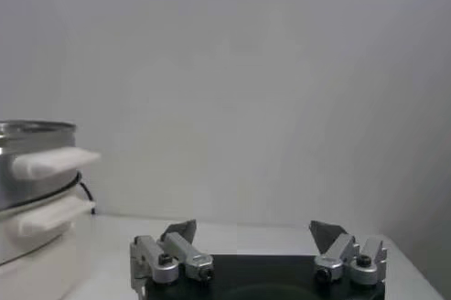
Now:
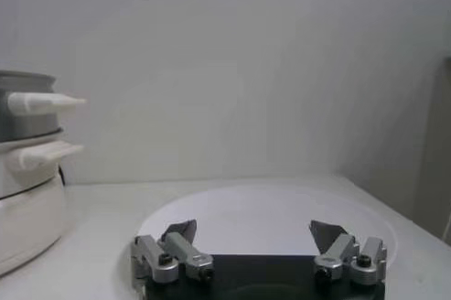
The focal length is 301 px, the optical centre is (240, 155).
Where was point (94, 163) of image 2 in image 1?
[124, 194]
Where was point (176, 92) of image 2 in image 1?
[209, 130]
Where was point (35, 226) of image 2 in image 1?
[35, 289]
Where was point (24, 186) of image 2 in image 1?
[26, 249]
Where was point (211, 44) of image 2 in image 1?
[250, 82]
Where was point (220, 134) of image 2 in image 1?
[252, 177]
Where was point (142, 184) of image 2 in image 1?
[168, 221]
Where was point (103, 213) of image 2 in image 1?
[119, 260]
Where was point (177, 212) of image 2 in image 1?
hidden
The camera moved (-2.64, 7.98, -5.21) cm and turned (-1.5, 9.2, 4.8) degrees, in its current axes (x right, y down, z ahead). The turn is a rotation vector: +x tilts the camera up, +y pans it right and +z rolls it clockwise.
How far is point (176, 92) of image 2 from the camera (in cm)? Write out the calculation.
In image 1: (209, 130)
Lens distortion: small
Corrected for the turn = (209, 130) rotated by (1.5, -9.2, -4.8) degrees = (156, 126)
Disparity in y = 126 − 92 = 34 px
Pixels from centre = 126 − 155 = -29 px
Depth = (focal length × move down − pixels from centre × move ahead) / disparity = (301 × 7.98 − (-29) × (-5.21)) / 34 = (2401.98 − 151.09) / 34 = 2250.89 / 34 = 66.2 cm
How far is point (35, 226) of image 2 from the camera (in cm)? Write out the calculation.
In image 1: (35, 289)
Lens distortion: small
Corrected for the turn = (35, 289) rotated by (1.5, -9.2, -4.8) degrees = (-28, 318)
Disparity in y = 318 − 226 = 92 px
Pixels from centre = 318 − 155 = 163 px
Depth = (focal length × move down − pixels from centre × move ahead) / disparity = (301 × 7.98 − 163 × (-5.21)) / 92 = (2401.98 − (-849.23)) / 92 = 3251.21 / 92 = 35.3 cm
